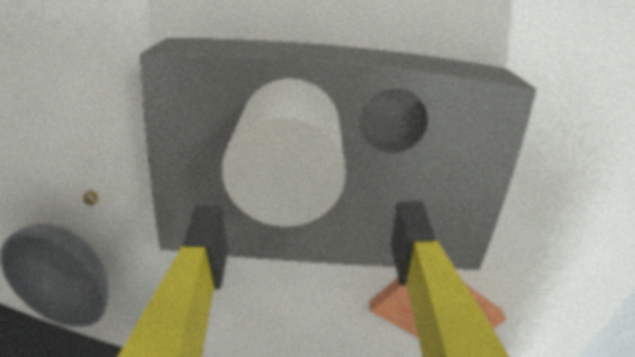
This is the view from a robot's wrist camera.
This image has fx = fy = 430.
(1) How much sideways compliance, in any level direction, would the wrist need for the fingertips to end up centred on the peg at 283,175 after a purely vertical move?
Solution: 12 millimetres.
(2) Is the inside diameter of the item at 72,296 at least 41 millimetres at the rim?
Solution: Yes.
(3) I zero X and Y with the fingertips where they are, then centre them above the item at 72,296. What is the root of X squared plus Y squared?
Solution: 217 millimetres.
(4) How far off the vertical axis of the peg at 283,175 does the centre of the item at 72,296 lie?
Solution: 213 millimetres.
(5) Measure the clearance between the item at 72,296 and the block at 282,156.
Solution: 61 millimetres.
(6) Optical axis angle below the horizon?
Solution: 61°.
